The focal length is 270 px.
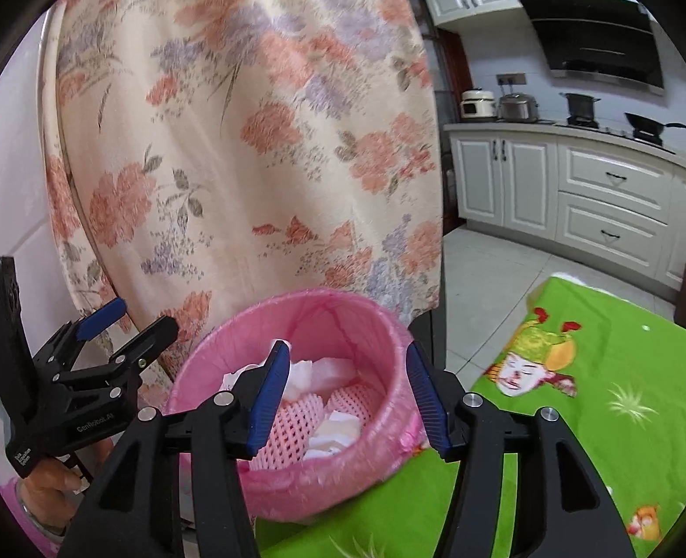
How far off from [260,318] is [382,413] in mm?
214

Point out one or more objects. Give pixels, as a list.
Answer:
- green cartoon tablecloth (586, 386)

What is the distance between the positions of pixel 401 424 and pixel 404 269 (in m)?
0.417

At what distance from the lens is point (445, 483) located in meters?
0.162

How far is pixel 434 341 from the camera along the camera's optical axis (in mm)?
758

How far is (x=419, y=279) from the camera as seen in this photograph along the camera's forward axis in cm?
59.1

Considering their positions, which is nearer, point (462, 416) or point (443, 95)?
point (462, 416)

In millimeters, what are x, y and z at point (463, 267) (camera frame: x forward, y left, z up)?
(1500, -717, 70)

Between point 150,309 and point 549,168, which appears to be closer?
point 150,309

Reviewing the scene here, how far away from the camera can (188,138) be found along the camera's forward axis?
282mm

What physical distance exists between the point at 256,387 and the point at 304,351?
0.282 m

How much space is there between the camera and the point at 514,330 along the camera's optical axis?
3.280ft

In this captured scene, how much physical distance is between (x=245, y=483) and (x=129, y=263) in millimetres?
285

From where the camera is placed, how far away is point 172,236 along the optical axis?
0.290 metres

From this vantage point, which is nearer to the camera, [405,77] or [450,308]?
[405,77]

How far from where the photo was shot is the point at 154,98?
0.229 metres

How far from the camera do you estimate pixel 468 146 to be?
147.6 centimetres

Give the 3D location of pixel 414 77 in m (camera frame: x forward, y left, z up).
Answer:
(0.418, -0.142, 0.406)
